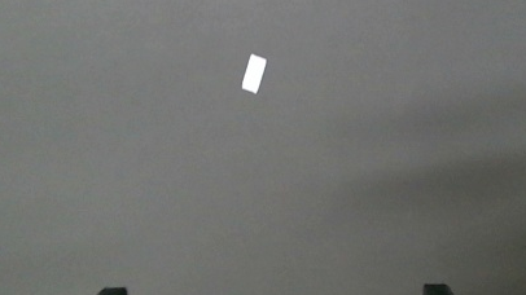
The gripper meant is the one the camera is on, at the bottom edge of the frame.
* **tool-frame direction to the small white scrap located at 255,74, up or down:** Up
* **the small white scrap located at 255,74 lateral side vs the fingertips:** Left
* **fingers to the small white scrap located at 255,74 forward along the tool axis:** 38.2 cm
